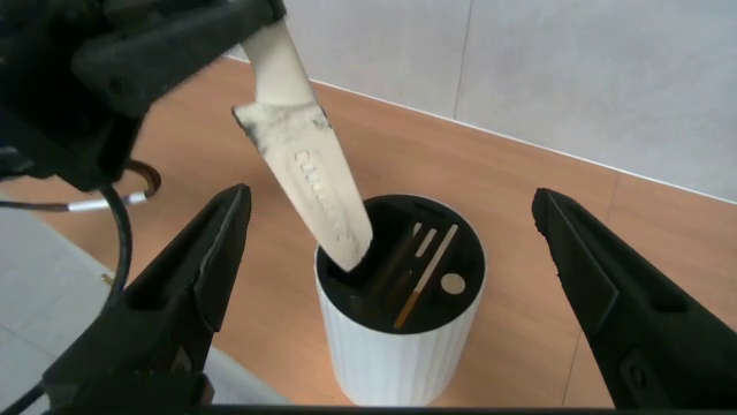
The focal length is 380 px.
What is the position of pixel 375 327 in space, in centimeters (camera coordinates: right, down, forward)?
(0.8, 10.4, 31.8)

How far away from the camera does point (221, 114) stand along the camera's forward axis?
84.8cm

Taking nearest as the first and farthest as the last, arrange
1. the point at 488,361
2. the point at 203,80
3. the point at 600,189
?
the point at 488,361, the point at 600,189, the point at 203,80

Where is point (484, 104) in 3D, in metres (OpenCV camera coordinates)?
(0.205, -0.178, 0.653)

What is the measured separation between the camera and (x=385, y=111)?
30.74 inches

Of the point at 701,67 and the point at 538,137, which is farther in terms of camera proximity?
the point at 538,137

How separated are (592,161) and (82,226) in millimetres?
855

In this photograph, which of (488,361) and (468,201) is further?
(468,201)

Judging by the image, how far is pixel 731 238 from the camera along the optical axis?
0.511m

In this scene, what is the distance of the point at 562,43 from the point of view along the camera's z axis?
522 millimetres

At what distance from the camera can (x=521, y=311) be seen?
1.505 ft

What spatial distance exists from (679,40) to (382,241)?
44.2 cm

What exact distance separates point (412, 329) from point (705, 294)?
40.2cm

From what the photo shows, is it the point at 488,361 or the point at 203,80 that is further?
the point at 203,80

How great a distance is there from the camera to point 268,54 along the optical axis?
0.202m

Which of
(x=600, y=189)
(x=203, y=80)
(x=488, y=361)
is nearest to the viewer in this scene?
(x=488, y=361)

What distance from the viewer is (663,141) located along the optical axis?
533 millimetres

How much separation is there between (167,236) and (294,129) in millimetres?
452

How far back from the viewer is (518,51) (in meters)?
0.563

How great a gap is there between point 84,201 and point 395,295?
62.5 centimetres

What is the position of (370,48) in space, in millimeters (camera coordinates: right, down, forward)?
(6, -297, 707)

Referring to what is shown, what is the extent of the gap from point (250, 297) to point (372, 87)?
48.3 cm

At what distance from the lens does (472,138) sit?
70.3cm
